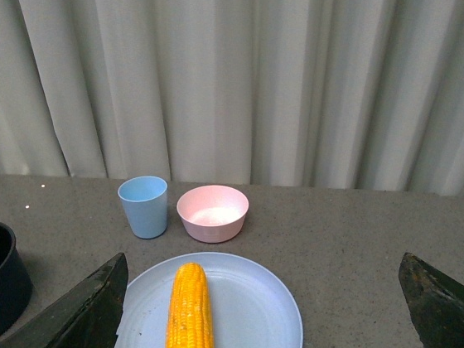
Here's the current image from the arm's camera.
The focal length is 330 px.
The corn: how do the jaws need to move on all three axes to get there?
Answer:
1.9 in left / 9.0 in down / 4.9 in forward.
